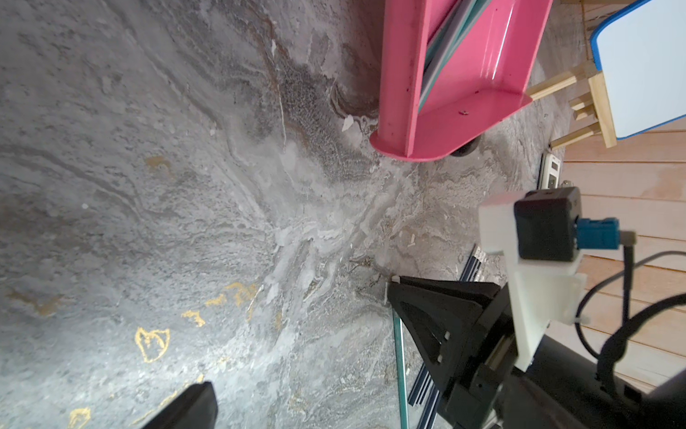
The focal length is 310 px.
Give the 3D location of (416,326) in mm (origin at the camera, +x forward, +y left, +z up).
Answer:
(234, -58, -82)

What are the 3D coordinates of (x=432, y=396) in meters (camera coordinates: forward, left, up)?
(0.327, -0.098, -0.186)

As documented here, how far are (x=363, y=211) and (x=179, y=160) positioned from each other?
0.12m

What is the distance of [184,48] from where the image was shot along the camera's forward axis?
13.6 centimetres

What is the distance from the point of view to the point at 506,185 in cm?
40.9

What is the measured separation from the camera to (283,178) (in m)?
0.17

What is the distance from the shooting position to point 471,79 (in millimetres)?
242

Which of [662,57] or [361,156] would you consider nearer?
[361,156]

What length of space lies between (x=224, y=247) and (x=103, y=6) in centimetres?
10.0

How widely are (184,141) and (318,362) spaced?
153 millimetres

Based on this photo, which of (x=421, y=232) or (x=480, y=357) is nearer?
(x=480, y=357)

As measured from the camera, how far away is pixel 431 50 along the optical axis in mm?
179

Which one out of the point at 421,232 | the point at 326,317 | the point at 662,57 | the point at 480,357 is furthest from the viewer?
the point at 662,57

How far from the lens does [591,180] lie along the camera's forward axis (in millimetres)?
617

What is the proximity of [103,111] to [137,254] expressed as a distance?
5.4cm

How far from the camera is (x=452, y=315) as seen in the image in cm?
20.3

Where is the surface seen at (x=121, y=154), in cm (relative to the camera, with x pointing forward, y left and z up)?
(12.5, 8.7, 2.2)

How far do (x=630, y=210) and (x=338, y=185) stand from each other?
674mm

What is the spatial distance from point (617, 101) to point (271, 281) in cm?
50.7

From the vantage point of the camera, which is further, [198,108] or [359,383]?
[359,383]

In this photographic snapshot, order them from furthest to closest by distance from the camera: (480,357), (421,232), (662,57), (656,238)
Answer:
(656,238)
(662,57)
(421,232)
(480,357)

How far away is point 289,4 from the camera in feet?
0.54

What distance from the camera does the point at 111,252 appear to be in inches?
4.99
